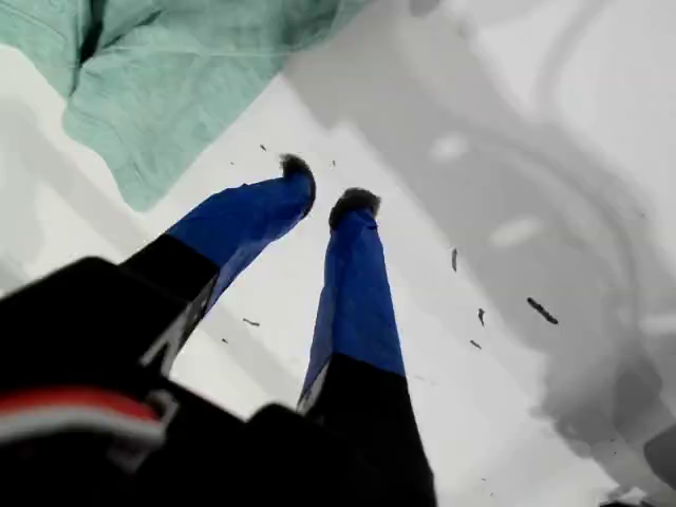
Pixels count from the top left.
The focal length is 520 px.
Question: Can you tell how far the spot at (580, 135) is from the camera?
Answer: 15.9 cm

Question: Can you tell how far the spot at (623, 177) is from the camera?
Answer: 16.0 cm

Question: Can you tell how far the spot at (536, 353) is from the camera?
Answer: 21.5 cm

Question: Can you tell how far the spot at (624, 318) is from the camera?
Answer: 18.8 cm

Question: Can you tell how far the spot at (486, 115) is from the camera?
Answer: 16.7 cm

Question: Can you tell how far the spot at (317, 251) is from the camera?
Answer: 23.6 cm

